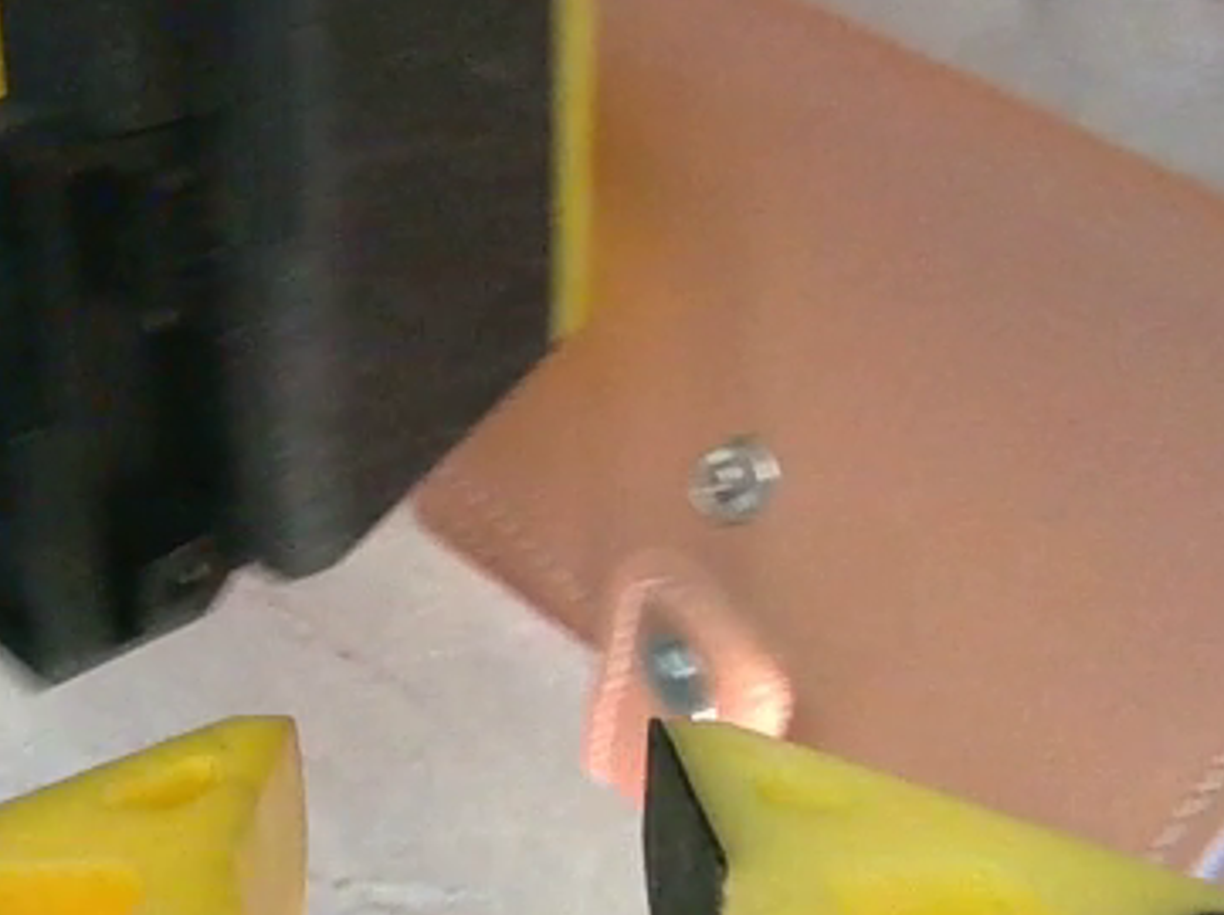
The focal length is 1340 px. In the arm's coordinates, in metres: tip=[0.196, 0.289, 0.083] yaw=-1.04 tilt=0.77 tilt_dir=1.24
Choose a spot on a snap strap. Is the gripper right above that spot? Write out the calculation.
Snap strap: at (669, 662)
Where the gripper would land: (734, 674)
Gap right in the picture ≈ -0.007 m
Gap up in the picture ≈ 0.000 m
Picture right, in the arm's axes = (cos(yaw), sin(yaw)) = (cos(-1.04), sin(-1.04)) = (0.506, -0.862)
Picture up, in the arm's axes = (-sin(yaw), cos(yaw)) = (0.862, 0.506)
Move = gap right × picture right + gap up × picture up = -0.007 × (0.506, -0.862) + 0.000 × (0.862, 0.506) = (-0.004, 0.006) m
Target = tip + move = (0.196, 0.289) + (-0.004, 0.006) = (0.192, 0.295) m
Length of the move = √((-0.004)² + 0.006²) = 0.007 m
Lined up (within 0.02 m)? 0.007 < 0.02, so yes
